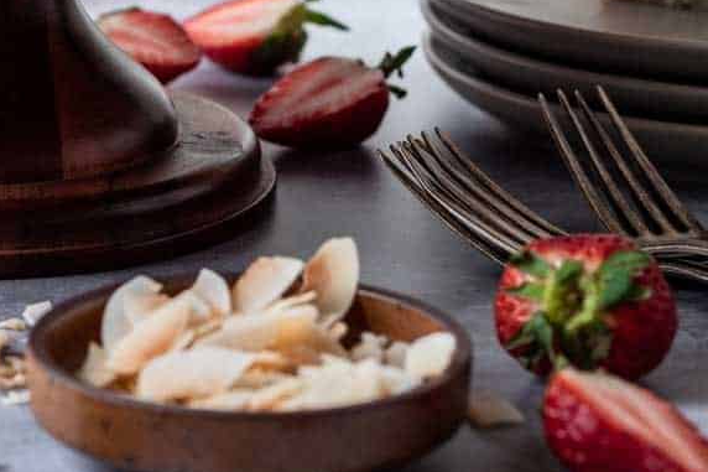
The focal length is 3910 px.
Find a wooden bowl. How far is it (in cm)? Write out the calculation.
Position in the image: (245, 432)
Edges: (36, 406), (463, 410)
Apparent size = √((463 - 36)² + (410 - 406)²) = 427 px
Actual size ≈ 8.6 cm
Distance = focal length · actual size / apparent size = 3910 · 8.6 / 427 = 78.7 cm
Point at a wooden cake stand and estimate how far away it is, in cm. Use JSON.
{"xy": [3, 47], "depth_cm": 96.8}
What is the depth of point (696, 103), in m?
0.976
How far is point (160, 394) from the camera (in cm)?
80.4
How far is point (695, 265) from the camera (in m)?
0.917
